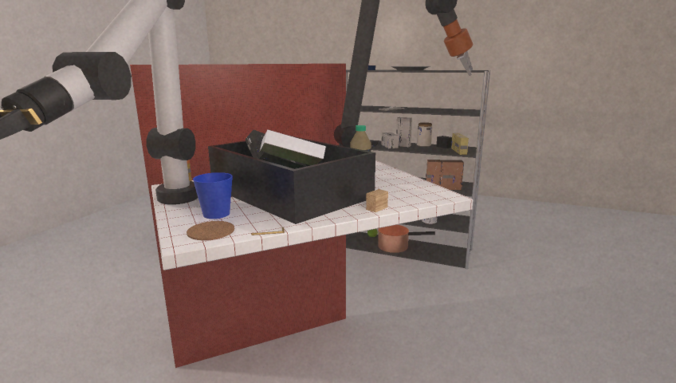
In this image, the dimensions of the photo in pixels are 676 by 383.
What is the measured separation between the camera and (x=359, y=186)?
1.018m

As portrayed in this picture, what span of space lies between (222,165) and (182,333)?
0.880 m

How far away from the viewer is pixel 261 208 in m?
0.989

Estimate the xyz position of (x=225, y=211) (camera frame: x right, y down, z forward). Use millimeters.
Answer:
(-257, 45, 936)

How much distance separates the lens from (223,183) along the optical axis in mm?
907

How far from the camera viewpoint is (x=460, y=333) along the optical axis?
1846 mm

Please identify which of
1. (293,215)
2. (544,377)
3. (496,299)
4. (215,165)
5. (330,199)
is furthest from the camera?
(496,299)

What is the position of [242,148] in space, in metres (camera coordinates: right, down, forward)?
(-0.275, -0.123, 1.187)

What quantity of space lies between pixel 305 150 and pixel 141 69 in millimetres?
685

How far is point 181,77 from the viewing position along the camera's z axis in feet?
4.504

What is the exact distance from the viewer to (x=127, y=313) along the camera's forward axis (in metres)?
2.005

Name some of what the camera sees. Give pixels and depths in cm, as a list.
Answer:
- box (292, 148): 101.6 cm
- block (376, 200): 95.9 cm
- cup (214, 194): 90.5 cm
- coaster (210, 230): 85.4 cm

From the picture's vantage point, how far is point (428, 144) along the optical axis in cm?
248.2

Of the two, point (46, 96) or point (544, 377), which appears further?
point (544, 377)

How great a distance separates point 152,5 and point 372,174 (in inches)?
24.27

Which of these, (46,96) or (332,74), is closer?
(46,96)

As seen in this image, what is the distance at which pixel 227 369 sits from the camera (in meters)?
1.642

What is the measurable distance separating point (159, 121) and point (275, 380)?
3.575 ft
